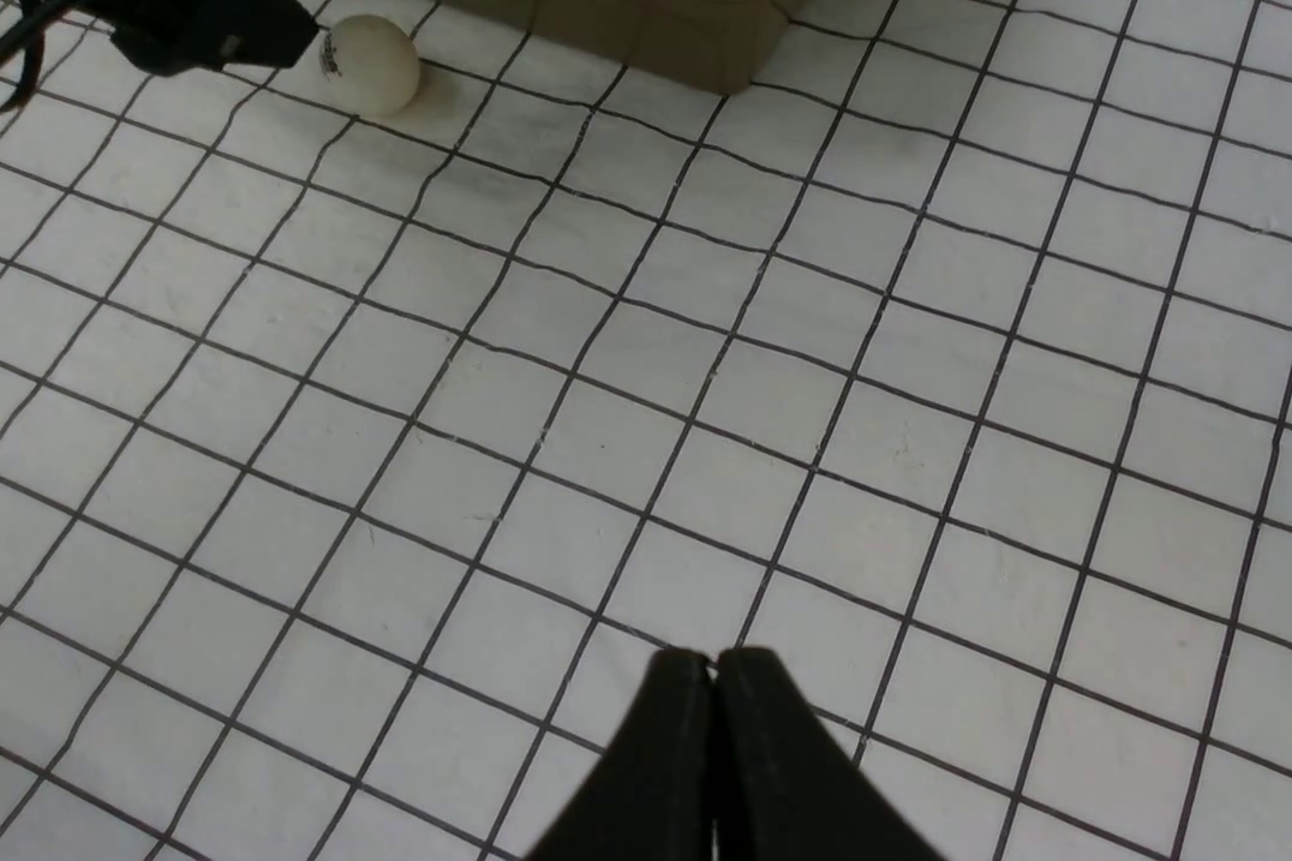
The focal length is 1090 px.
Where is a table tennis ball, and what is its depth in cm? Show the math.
Pixel: (368, 58)
Edge pixels: (327, 80), (414, 50)
Span in pixels = √((414 - 327)² + (80 - 50)²) = 92 px
Real span ≈ 3.8 cm
Distance from the camera = focal length × real span / span in pixels = 1090 × 3.8 / 92 = 45.0 cm
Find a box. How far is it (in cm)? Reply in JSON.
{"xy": [698, 40], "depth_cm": 43.3}
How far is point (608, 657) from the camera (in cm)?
36.4
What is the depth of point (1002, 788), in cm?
34.0
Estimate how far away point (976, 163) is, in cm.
44.3
